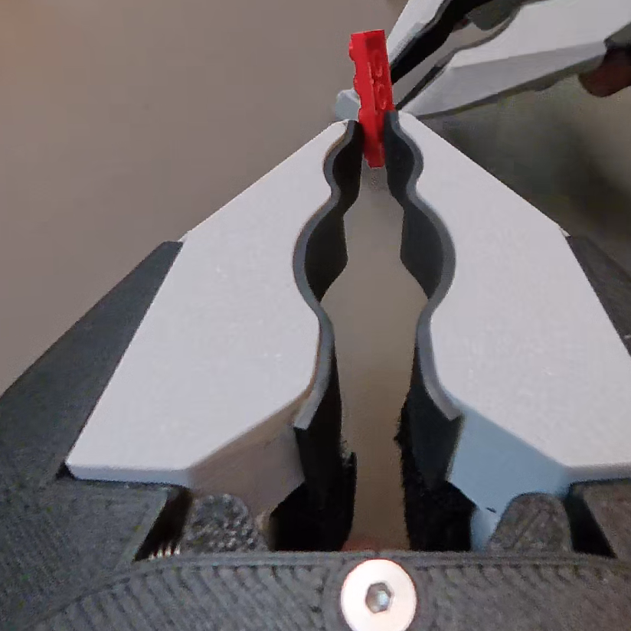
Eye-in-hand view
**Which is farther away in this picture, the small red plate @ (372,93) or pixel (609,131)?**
pixel (609,131)

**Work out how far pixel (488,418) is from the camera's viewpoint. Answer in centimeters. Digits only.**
7.1

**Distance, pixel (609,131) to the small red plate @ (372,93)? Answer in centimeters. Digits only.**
22.8

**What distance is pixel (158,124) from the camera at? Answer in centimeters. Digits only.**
16.2

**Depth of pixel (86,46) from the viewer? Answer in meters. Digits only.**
0.156

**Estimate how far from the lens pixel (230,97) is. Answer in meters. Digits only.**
0.177

